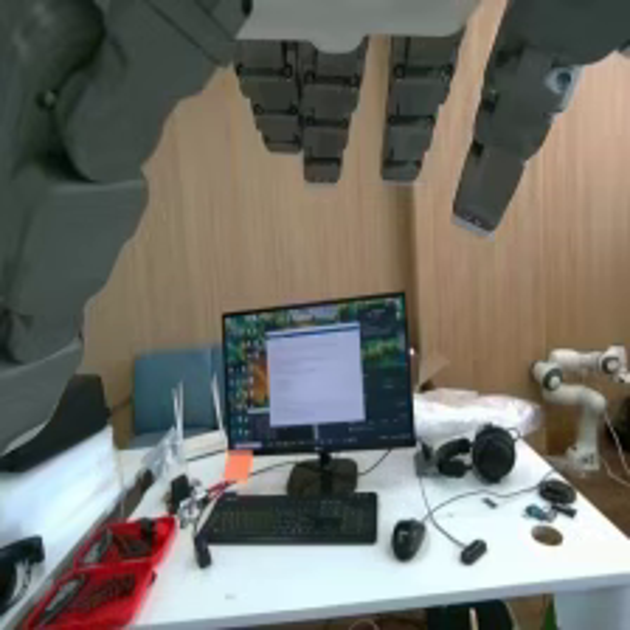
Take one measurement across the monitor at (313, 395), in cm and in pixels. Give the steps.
Real size ≈ 52.8 cm
Opposite edges: (227, 402), (409, 388)
Size in the image = √((409 - 227)² + (402 - 388)²) = 183 px
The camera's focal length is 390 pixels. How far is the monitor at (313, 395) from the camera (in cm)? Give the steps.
Depth = focal length × real size / size in the image = 390 × 52.8 / 183 = 112.5 cm
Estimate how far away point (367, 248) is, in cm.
272.7
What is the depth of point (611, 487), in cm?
233.8
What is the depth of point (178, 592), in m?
0.81
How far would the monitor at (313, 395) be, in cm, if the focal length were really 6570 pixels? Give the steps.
Depth = focal length × real size / size in the image = 6570 × 52.8 / 183 = 1895.6 cm
